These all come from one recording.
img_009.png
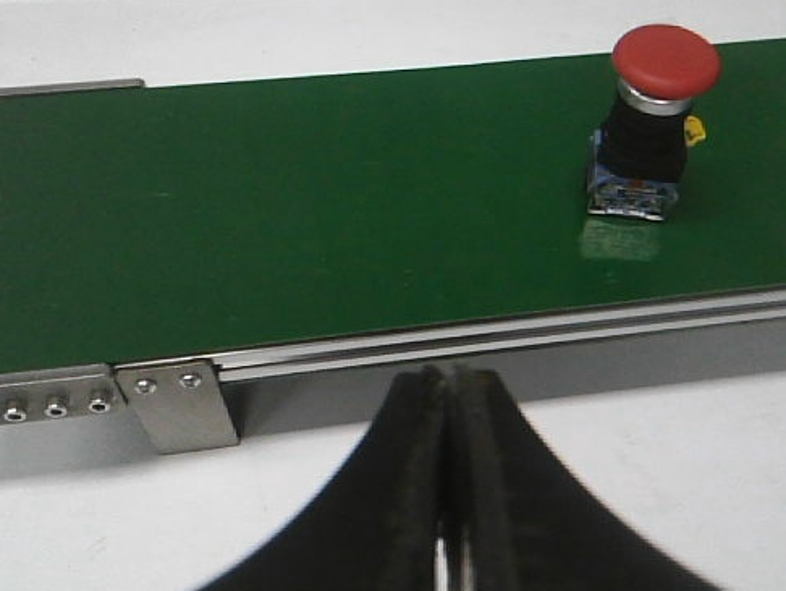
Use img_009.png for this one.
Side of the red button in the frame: right.
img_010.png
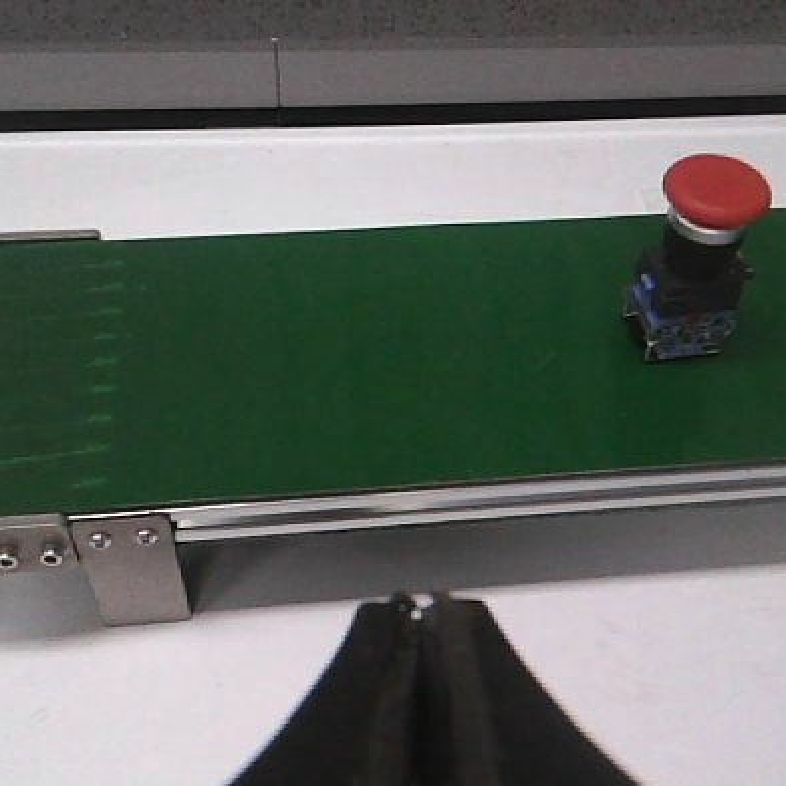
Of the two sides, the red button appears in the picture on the right.
